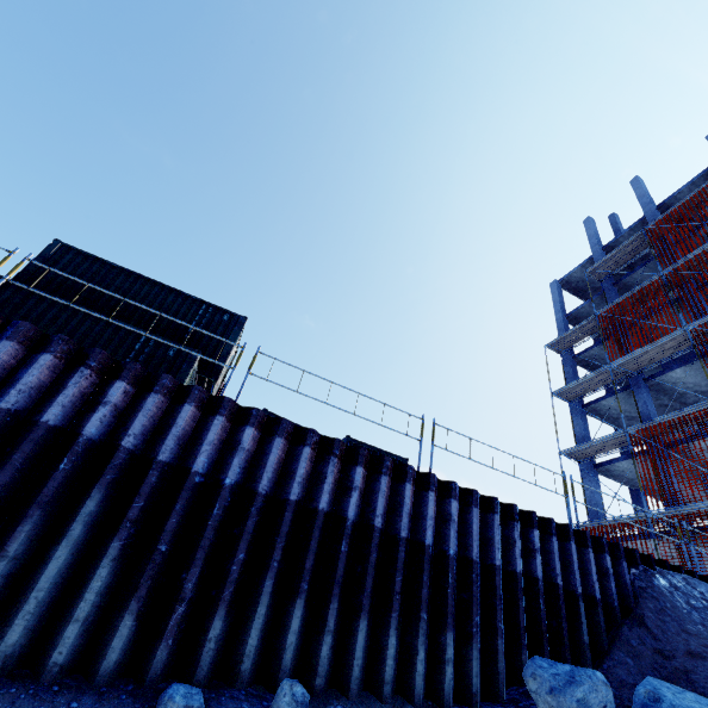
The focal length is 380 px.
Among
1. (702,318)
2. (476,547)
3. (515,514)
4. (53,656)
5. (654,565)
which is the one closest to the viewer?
(53,656)

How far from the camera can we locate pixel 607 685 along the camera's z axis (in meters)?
5.07

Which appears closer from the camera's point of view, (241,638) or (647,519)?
(241,638)

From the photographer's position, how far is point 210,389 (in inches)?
489

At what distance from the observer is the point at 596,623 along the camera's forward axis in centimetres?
722

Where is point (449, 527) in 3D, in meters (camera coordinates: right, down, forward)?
(1.74, 3.13, 6.86)

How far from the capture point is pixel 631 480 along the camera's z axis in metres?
22.2

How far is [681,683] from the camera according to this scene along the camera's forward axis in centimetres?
603

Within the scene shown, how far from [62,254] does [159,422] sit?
30.3 ft

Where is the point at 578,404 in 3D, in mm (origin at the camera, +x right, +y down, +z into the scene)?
(14536, 3291, 24344)

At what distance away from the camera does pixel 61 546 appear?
15.1 ft

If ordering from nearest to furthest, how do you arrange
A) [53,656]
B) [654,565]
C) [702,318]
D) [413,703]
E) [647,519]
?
[53,656], [413,703], [654,565], [647,519], [702,318]

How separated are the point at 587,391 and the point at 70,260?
86.1 ft

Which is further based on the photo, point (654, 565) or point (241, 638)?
point (654, 565)

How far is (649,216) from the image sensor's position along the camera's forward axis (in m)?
25.1

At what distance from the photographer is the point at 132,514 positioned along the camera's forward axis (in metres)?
5.03

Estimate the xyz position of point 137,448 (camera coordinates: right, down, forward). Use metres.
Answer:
(-3.07, 1.35, 5.50)

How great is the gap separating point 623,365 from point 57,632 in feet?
81.2

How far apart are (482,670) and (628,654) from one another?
2881 mm

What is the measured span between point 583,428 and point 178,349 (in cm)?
2350

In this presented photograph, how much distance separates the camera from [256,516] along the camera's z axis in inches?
222

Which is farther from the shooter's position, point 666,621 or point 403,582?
point 666,621

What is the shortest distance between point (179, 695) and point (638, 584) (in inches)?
346
